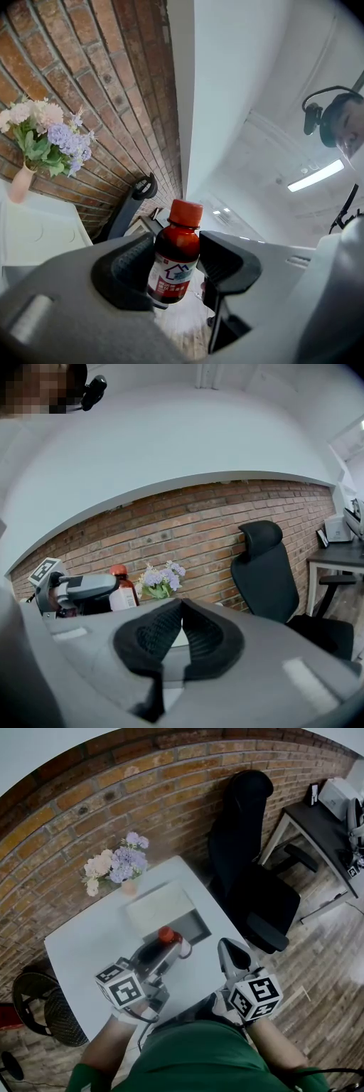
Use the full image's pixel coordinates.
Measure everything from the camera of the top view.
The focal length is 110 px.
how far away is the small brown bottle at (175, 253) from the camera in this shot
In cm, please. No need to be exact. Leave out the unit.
8
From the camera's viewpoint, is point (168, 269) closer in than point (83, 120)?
yes
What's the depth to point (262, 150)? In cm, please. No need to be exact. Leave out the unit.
184
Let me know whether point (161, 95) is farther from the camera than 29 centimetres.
yes
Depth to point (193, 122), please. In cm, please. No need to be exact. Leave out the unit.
46
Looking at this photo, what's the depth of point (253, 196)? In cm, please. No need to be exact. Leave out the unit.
267
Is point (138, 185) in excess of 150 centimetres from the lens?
no
